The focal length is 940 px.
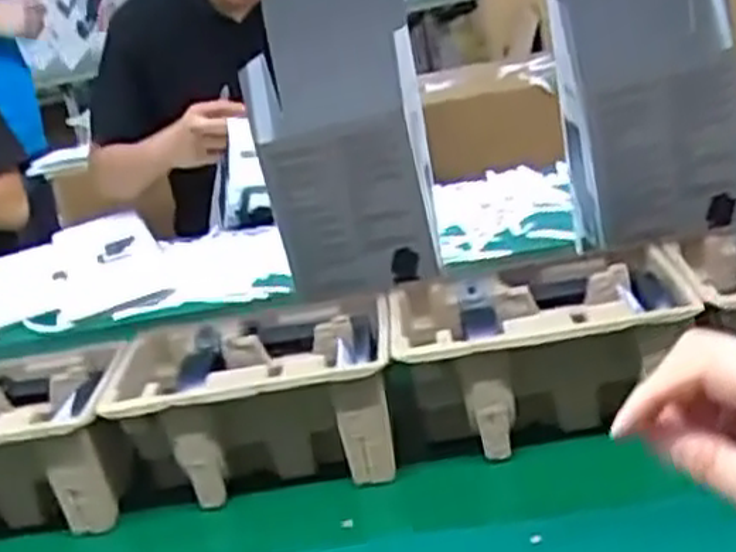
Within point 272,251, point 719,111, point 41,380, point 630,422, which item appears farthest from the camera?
point 272,251

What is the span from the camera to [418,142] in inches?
38.09

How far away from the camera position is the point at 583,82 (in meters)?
0.854

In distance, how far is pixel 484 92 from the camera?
186.6cm

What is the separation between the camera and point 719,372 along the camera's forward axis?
365 millimetres

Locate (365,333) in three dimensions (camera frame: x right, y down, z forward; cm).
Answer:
(-0.2, 4.8, 78.4)

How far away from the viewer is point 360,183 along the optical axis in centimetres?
93.7

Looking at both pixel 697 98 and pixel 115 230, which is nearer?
pixel 697 98

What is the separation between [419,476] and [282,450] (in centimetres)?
11.3

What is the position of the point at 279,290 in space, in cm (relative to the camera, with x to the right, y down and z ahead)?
(-11.0, 1.8, 116.3)

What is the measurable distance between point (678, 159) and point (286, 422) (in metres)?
0.448

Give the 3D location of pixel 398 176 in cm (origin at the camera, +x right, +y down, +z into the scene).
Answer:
(3.0, -10.0, 94.3)

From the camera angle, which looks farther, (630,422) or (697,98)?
(697,98)

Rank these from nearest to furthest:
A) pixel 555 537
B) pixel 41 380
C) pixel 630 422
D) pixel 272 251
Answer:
pixel 630 422 → pixel 555 537 → pixel 41 380 → pixel 272 251

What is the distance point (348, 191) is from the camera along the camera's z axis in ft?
3.073

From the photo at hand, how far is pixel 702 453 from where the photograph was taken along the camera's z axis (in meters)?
0.377

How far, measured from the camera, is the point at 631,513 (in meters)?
0.638

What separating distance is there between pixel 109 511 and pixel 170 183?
3.127ft

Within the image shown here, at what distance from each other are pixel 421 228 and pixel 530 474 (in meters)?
0.313

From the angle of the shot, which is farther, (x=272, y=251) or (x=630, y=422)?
(x=272, y=251)

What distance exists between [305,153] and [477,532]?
43.6cm

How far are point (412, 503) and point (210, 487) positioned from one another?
6.59 inches

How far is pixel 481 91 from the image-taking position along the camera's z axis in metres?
1.865
